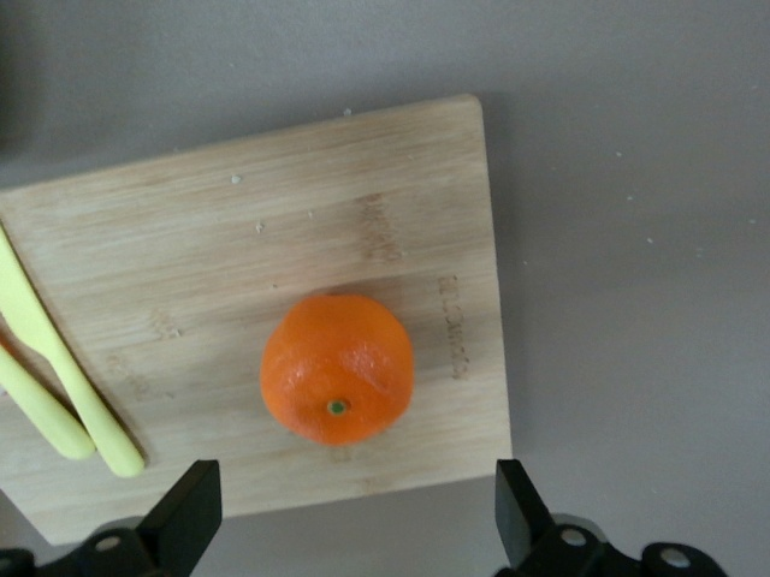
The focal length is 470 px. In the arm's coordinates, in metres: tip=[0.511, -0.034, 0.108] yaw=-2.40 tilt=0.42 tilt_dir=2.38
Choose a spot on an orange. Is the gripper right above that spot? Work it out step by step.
Orange: pixel (338, 360)
Spot straight below the gripper: (361, 386)
Offset right in the picture ≈ -0.009 m
Offset up in the picture ≈ 0.012 m
Picture right, in the arm's axes = (cos(yaw), sin(yaw)) = (cos(-2.40), sin(-2.40)) = (-0.737, -0.675)
Picture up, in the arm's axes = (-sin(yaw), cos(yaw)) = (0.675, -0.737)
Move = offset right × picture right + offset up × picture up = -0.009 × (-0.737, -0.675) + 0.012 × (0.675, -0.737) = (0.015, -0.003) m
Target = tip + move = (0.511, -0.034) + (0.015, -0.003) = (0.526, -0.037) m
Length of the move = √(0.015² + (-0.003)²) = 0.015 m
Lined up (within 0.02 m)? 0.015 < 0.02, so yes
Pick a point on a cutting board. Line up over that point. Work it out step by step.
Cutting board: pixel (166, 263)
Spot straight below the gripper: (361, 386)
Offset right in the picture ≈ -0.096 m
Offset up in the picture ≈ 0.037 m
Picture right, in the arm's axes = (cos(yaw), sin(yaw)) = (cos(-2.40), sin(-2.40)) = (-0.737, -0.675)
Picture up, in the arm's axes = (-sin(yaw), cos(yaw)) = (0.675, -0.737)
Move = offset right × picture right + offset up × picture up = -0.096 × (-0.737, -0.675) + 0.037 × (0.675, -0.737) = (0.096, 0.038) m
Target = tip + move = (0.511, -0.034) + (0.096, 0.038) = (0.607, 0.004) m
Length of the move = √(0.096² + 0.038²) = 0.103 m
Lined up before the move (within 0.02 m)? 0.103 ≥ 0.02, so no
